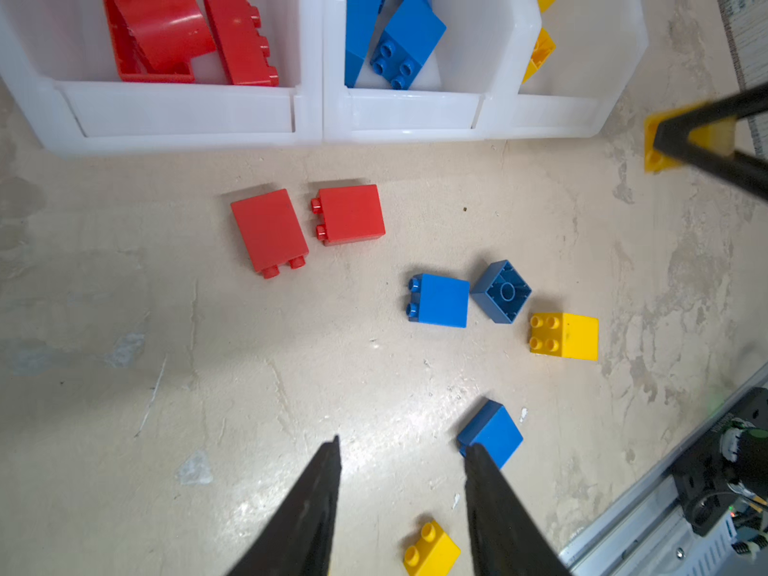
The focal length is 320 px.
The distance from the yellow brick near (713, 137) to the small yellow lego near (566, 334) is 14 centimeters.
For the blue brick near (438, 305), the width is 4 centimeters.
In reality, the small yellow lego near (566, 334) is 3 centimeters wide.
